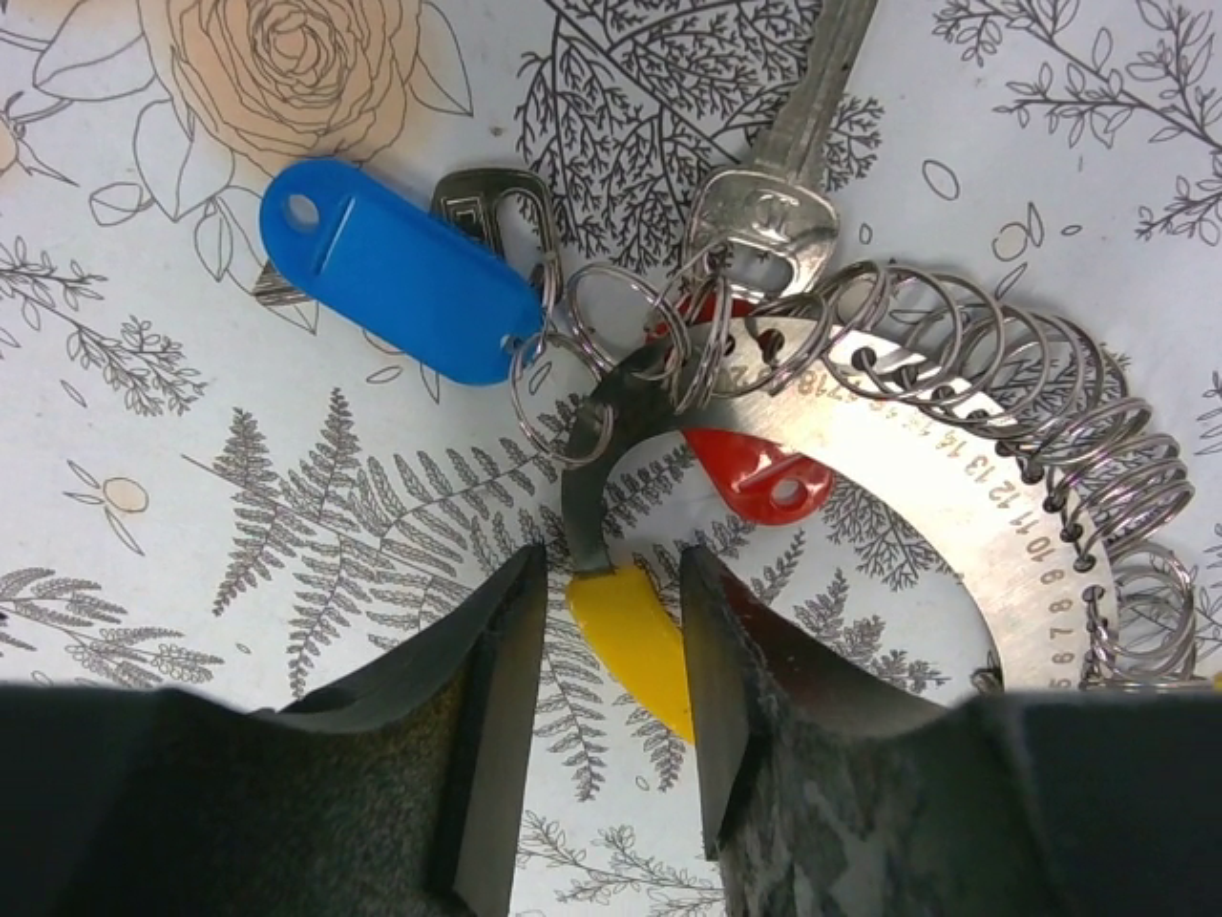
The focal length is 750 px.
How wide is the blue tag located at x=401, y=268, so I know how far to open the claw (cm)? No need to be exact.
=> approx. 2cm
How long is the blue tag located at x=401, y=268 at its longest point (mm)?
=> approx. 45mm
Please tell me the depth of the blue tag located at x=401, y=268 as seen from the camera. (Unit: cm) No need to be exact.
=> approx. 12cm
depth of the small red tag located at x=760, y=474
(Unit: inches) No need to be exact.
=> approx. 6in
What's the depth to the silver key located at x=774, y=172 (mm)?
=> approx. 118mm
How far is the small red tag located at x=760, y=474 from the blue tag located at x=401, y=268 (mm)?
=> approx. 73mm
